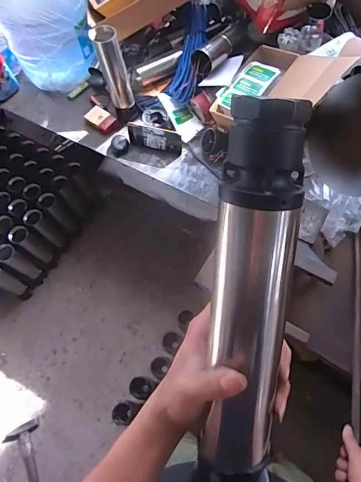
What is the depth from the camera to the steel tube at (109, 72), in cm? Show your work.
Edge pixels: (99, 24), (128, 110)
True size across the view ≈ 24.9 cm
Size in pixels = √((128 - 99)² + (110 - 24)²) = 91 px
Focal length ≈ 390 px
Distance = focal length · true size / size in pixels = 390 · 24.9 / 91 = 106.7 cm
